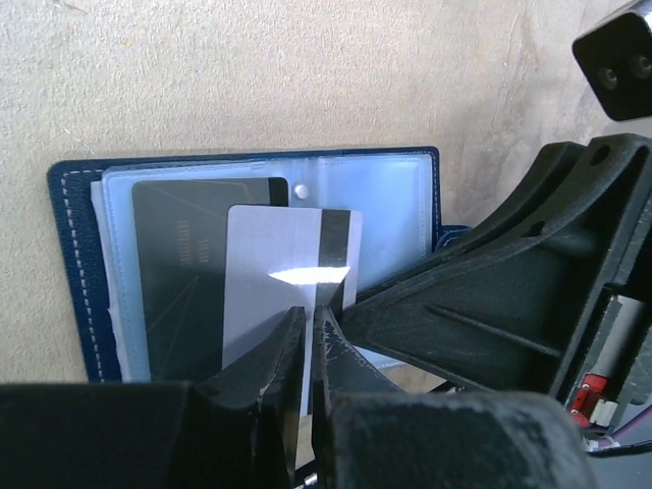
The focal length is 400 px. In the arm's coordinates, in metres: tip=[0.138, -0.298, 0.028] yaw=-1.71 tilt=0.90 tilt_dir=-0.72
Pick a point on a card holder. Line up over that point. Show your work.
Card holder: pixel (68, 177)
Spot straight below the gripper: (286, 304)
Gap right in the image ~ -0.073 m
Gap up in the image ~ 0.048 m
Image right, in the arm's axes = (cos(yaw), sin(yaw)) = (cos(-1.71), sin(-1.71)) = (-0.139, -0.990)
Image up, in the arm's axes = (-sin(yaw), cos(yaw)) = (0.990, -0.139)
Move = gap right * image right + gap up * image up = -0.073 * (-0.139, -0.990) + 0.048 * (0.990, -0.139) = (0.058, 0.066) m
New position = tip + move = (0.138, -0.298) + (0.058, 0.066) = (0.196, -0.232) m
Length of the move = sqrt(0.058**2 + 0.066**2) = 0.088 m
Already lined up (within 0.02 m)? 0.088 >= 0.02, so no
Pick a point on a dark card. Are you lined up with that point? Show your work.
Dark card: pixel (179, 214)
Spot straight below the gripper: (286, 304)
Gap right in the image ~ -0.044 m
Gap up in the image ~ 0.038 m
Image right, in the arm's axes = (cos(yaw), sin(yaw)) = (cos(-1.71), sin(-1.71)) = (-0.139, -0.990)
Image up, in the arm's axes = (-sin(yaw), cos(yaw)) = (0.990, -0.139)
Move = gap right * image right + gap up * image up = -0.044 * (-0.139, -0.990) + 0.038 * (0.990, -0.139) = (0.044, 0.038) m
New position = tip + move = (0.138, -0.298) + (0.044, 0.038) = (0.182, -0.260) m
Length of the move = sqrt(0.044**2 + 0.038**2) = 0.058 m
Lined up (within 0.02 m)? 0.058 >= 0.02, so no
